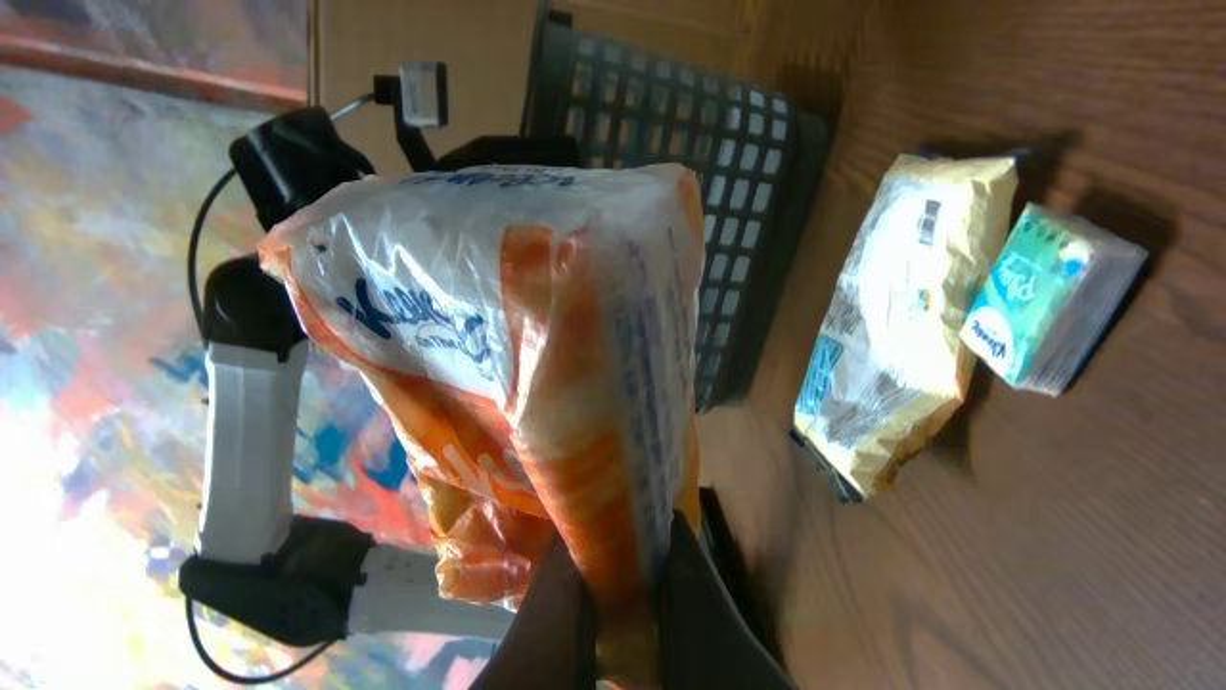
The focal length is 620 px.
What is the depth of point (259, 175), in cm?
43.2
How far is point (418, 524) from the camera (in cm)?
120.6
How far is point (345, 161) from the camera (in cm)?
43.8
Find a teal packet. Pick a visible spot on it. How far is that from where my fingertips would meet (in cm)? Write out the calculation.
Where the fingertips would meet: pixel (606, 570), depth ~ 9.5 cm
Teal packet: pixel (1062, 276), depth ~ 26.0 cm
Ahead = object depth - fingertip depth = 26.0 - 9.5 = 16.5 cm
Right of the fingertips ~ 19.2 cm
Down from the fingertips ~ -6.2 cm
Distance = sqrt(ahead**2 + right**2 + down**2) = sqrt(16.5**2 + 19.2**2 + (-6.2)**2) = 26.1 cm
